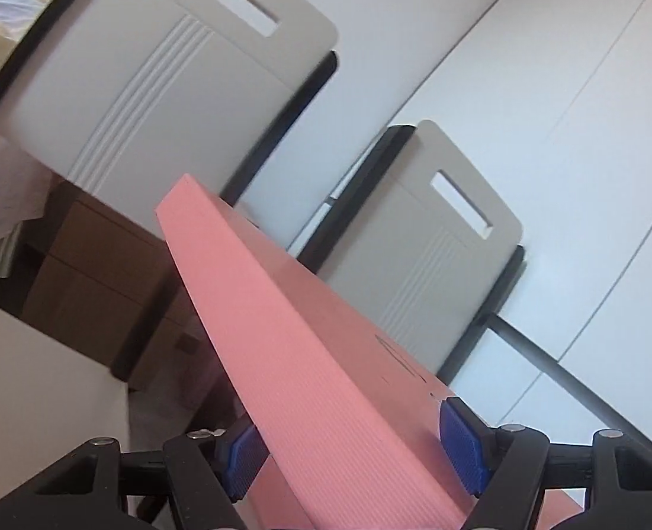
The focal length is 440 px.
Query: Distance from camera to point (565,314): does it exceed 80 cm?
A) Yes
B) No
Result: B) No
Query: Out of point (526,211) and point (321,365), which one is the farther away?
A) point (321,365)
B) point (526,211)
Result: B) point (526,211)
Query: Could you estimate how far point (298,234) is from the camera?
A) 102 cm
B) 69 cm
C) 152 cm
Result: C) 152 cm
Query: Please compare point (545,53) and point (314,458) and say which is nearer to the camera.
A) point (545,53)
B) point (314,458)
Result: B) point (314,458)
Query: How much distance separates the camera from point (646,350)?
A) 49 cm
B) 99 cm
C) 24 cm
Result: A) 49 cm
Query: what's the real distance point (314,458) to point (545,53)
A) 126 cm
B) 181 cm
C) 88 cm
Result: A) 126 cm
